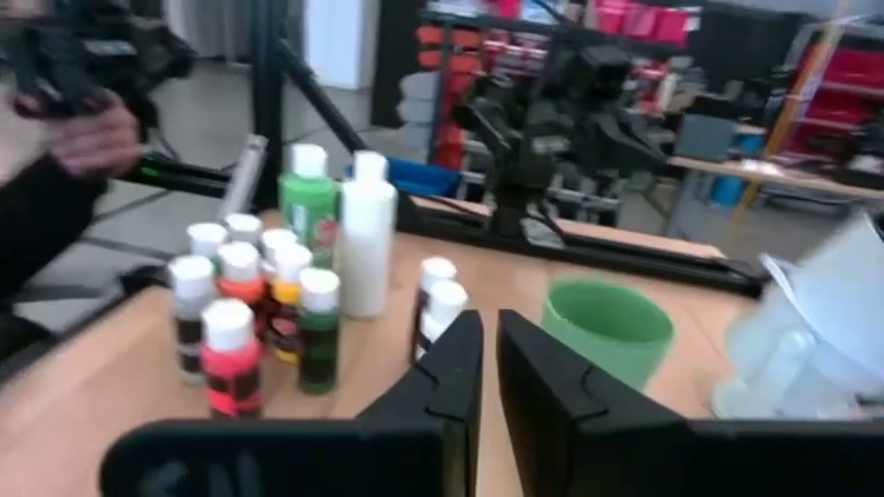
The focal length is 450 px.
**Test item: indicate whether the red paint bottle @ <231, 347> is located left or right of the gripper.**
Left.

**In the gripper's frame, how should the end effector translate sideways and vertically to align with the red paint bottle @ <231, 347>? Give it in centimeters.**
14.2 cm left and 9.6 cm down.

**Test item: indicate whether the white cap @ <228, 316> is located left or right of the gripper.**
Left.

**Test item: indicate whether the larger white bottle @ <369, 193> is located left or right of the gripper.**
Left.

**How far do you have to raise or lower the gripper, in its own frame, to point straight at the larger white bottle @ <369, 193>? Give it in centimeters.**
3.8 cm down.

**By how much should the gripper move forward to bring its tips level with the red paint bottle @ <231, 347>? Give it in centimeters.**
14.2 cm.

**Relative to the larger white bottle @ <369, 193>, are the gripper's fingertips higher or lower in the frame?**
Lower.

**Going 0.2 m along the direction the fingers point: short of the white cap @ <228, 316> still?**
No.

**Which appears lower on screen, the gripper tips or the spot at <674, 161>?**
The gripper tips.

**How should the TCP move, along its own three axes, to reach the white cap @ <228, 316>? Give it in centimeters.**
14.5 cm left, 7.9 cm down and 15.0 cm forward.

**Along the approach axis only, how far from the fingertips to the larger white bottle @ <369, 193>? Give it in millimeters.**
302 mm.

